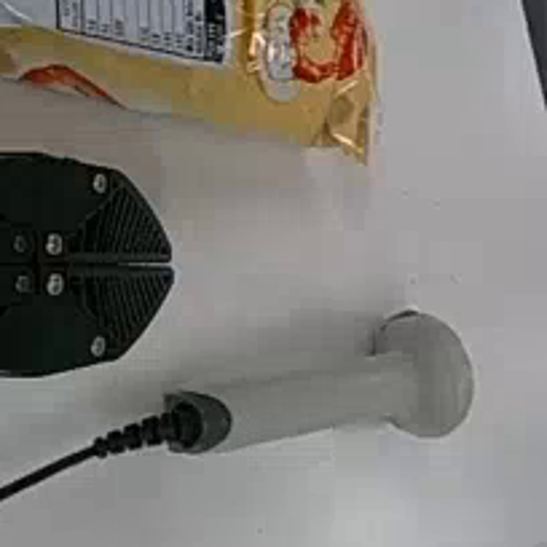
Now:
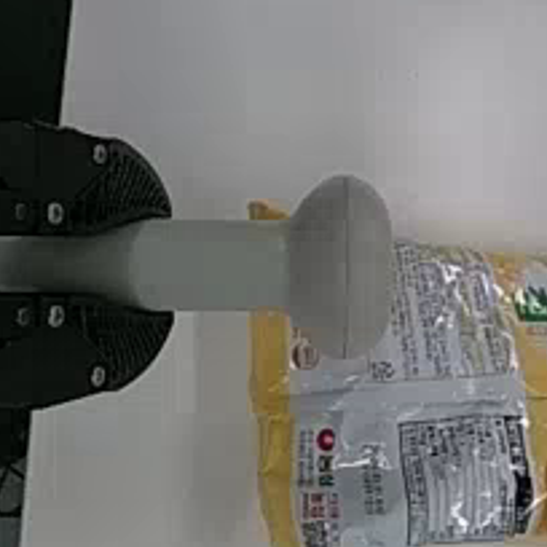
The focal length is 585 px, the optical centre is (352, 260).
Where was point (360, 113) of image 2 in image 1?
out of view
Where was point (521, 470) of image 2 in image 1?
out of view
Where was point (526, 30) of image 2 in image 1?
out of view
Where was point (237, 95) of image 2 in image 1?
out of view
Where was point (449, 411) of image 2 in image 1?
out of view
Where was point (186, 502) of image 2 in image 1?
out of view
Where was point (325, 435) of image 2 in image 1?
out of view
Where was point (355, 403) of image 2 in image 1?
out of view
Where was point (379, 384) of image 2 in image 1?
out of view
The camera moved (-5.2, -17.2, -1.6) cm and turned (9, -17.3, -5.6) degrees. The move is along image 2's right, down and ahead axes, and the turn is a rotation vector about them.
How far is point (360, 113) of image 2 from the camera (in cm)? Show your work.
Same point in image 1: out of view, so can't triangulate
Depth by eye ≈ 37.9 cm
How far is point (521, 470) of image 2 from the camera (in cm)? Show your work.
Same point in image 1: out of view, so can't triangulate
Depth by eye ≈ 27.2 cm
